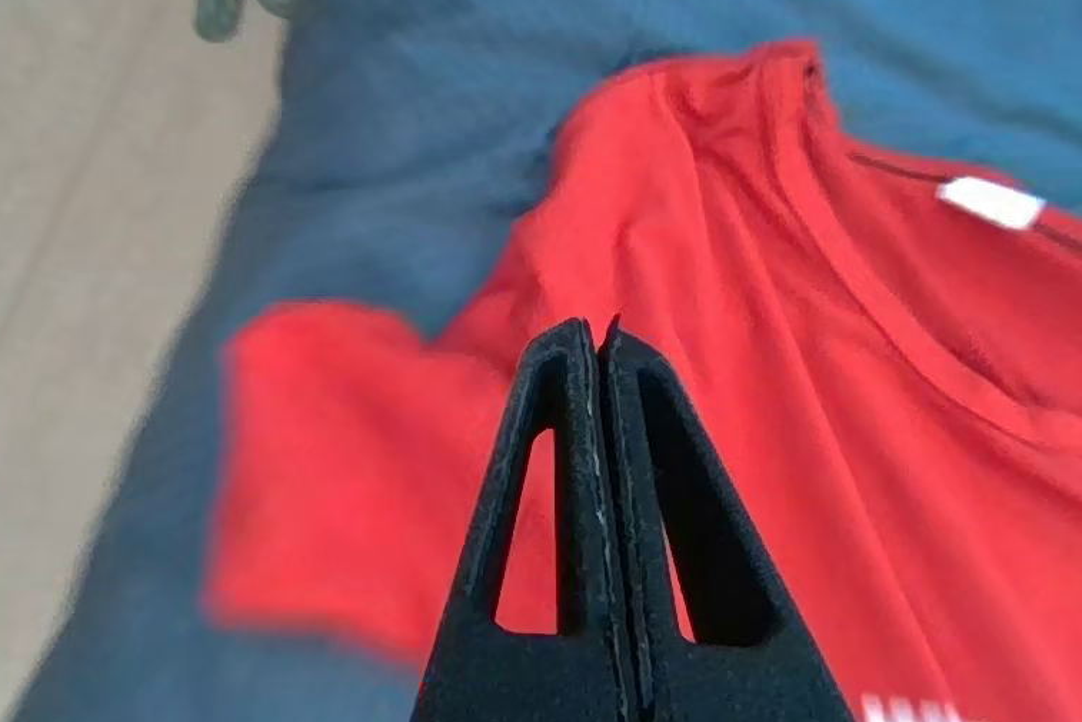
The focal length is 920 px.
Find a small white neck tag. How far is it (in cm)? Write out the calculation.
Position in the image: (992, 205)
Edges: (939, 185), (1037, 217)
Apparent size = sqrt((1037 - 939)**2 + (217 - 185)**2) = 103 px
Physical size ~ 3.5 cm
Depth = focal length * physical size / apparent size = 920 * 3.5 / 103 = 31.3 cm
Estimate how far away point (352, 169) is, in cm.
31.9
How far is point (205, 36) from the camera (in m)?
1.028
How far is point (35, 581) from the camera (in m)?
0.834
